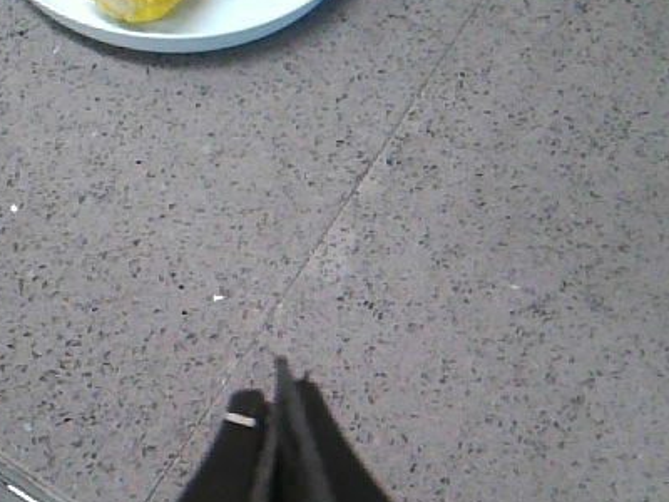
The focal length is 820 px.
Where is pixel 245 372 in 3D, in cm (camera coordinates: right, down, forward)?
(-3.2, 4.3, 29.1)

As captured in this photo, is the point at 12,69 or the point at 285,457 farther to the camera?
the point at 12,69

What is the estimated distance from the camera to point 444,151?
349mm

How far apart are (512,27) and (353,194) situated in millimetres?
123

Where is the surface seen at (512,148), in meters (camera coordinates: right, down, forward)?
(0.074, -0.043, 0.354)

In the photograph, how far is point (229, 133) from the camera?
0.340 meters

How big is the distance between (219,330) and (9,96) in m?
0.139

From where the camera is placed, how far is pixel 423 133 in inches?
13.87

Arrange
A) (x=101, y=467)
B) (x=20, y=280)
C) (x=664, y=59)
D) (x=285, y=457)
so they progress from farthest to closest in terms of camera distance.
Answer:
(x=664, y=59) > (x=20, y=280) > (x=101, y=467) > (x=285, y=457)

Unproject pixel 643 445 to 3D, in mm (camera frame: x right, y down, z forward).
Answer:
(105, 67, 298)

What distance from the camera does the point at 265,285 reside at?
30.9 centimetres

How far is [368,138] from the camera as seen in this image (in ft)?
1.140

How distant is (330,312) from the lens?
0.307 metres

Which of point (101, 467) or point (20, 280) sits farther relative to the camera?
point (20, 280)

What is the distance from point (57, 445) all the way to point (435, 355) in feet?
0.444

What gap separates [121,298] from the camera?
11.76 inches

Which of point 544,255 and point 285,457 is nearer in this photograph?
point 285,457

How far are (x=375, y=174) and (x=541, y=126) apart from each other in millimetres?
78

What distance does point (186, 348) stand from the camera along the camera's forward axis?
29.3 centimetres

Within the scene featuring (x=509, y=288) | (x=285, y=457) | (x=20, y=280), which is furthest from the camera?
(x=509, y=288)

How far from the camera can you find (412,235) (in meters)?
0.327

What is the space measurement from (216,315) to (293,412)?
20.0cm
